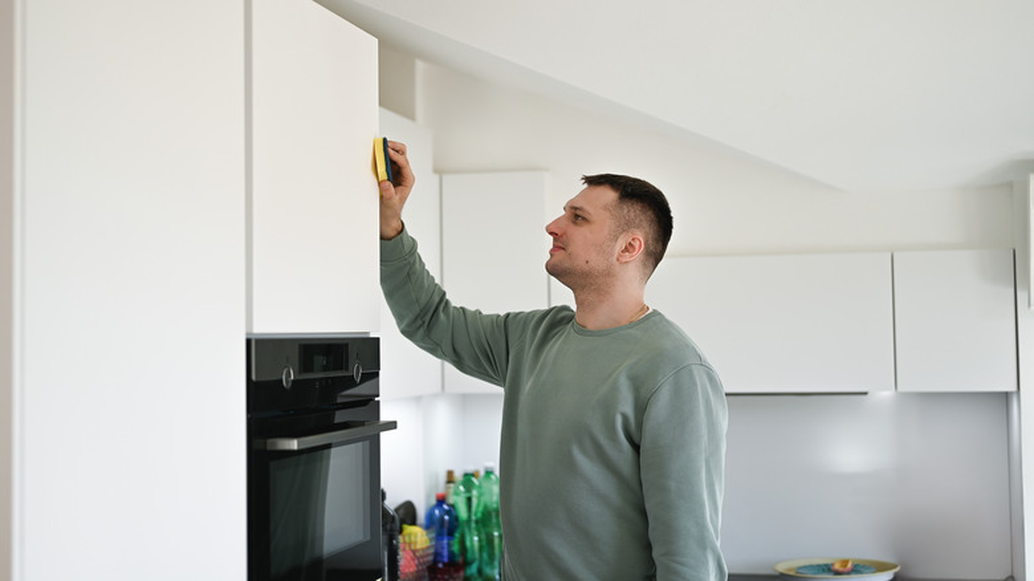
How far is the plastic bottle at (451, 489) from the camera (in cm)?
339.5
